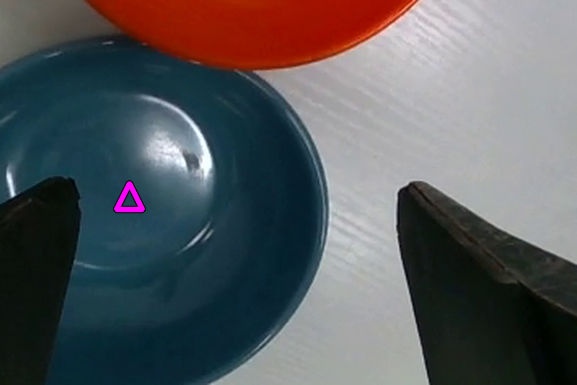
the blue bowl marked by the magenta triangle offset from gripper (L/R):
0.039 m to the left
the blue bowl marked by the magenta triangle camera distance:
0.213 m
